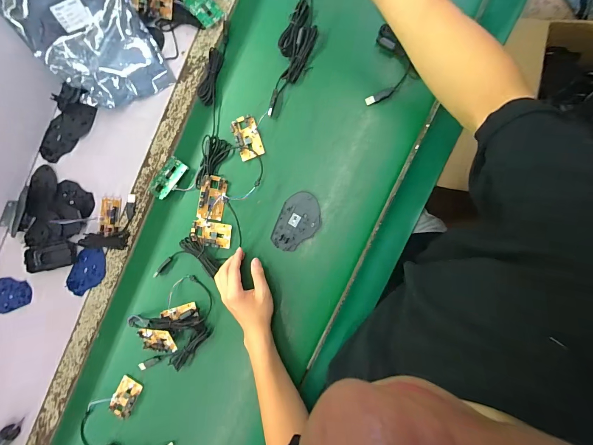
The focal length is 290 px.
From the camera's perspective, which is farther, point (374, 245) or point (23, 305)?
point (23, 305)

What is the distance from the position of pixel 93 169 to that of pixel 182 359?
424 millimetres

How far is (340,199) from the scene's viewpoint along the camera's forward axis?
1.663ft

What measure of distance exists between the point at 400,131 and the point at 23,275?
810 mm

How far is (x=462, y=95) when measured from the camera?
340 mm

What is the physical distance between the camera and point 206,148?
0.53 metres

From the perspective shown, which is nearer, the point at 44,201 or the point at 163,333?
the point at 163,333

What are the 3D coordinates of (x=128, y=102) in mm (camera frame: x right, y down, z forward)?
(-336, -240, 585)

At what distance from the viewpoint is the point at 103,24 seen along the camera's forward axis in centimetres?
55.2

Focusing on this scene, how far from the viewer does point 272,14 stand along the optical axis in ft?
1.74

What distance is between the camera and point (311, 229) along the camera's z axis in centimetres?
51.8

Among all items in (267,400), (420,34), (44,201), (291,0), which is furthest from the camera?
(44,201)

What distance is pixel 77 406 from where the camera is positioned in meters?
0.61

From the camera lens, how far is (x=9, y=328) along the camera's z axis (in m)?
0.65

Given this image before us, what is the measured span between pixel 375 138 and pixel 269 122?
0.19 meters

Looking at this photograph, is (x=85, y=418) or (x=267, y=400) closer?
(x=267, y=400)

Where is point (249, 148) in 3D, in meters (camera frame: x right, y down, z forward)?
(-0.085, -0.133, 0.529)

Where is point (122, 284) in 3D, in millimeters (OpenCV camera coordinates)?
(-350, 124, 584)

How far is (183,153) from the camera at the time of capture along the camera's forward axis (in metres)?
0.56

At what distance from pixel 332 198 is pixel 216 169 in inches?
8.81

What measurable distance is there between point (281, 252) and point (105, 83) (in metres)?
0.46

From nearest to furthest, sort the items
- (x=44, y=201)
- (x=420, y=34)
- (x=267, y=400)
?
(x=420, y=34) → (x=267, y=400) → (x=44, y=201)

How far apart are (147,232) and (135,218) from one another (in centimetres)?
3.8
